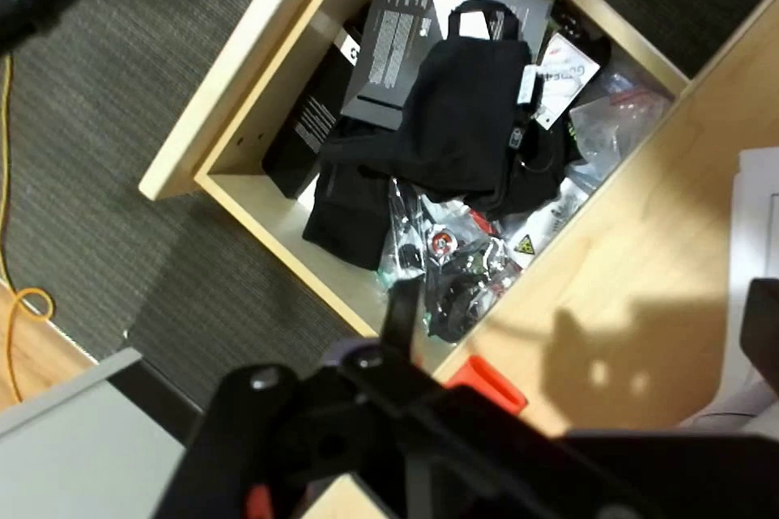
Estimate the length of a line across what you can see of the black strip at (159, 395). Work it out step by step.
Physical size ≈ 8.7 cm
Edges: (145, 412), (170, 383)
Size in the image = √((170 − 145)² + (412 − 383)²) = 38 px
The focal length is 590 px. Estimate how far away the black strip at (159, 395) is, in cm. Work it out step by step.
Depth = focal length × physical size / size in the image = 590 × 8.7 / 38 = 135.1 cm
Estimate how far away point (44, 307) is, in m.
1.45
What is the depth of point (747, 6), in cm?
94.0
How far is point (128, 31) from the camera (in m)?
1.22
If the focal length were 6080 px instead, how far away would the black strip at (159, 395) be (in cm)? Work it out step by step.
Depth = focal length × physical size / size in the image = 6080 × 8.7 / 38 = 1392.0 cm
